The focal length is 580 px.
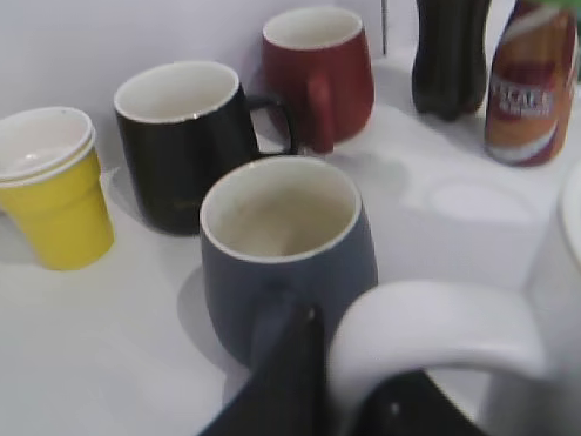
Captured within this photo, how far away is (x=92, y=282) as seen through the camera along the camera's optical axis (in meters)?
0.37

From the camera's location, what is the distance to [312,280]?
0.25 meters

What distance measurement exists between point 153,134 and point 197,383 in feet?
0.48

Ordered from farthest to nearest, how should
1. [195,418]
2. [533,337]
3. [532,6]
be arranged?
1. [532,6]
2. [195,418]
3. [533,337]

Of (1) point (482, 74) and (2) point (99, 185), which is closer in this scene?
(2) point (99, 185)

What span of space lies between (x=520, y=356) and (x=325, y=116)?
1.174 ft

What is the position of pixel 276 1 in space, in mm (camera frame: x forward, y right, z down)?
(483, -12, -182)

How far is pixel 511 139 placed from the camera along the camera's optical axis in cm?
39.4

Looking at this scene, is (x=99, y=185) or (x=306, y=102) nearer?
(x=99, y=185)

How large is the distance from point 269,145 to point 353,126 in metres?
0.07

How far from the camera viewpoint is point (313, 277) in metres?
0.25

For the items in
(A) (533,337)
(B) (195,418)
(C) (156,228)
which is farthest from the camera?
(C) (156,228)

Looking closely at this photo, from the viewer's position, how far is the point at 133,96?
38.3cm

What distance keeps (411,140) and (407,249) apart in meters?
0.12

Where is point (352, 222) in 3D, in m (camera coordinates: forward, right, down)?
(0.260, 0.028, 0.002)

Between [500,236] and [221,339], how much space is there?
0.605ft

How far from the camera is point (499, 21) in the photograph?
585 millimetres

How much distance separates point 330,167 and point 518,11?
168mm

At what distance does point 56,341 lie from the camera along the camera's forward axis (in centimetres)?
33.9

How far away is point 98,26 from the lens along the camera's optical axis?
414 mm

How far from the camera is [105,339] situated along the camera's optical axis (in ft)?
1.10

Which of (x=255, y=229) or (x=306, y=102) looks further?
(x=306, y=102)

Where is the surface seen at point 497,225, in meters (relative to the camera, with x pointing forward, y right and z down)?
(0.366, 0.133, 0.005)
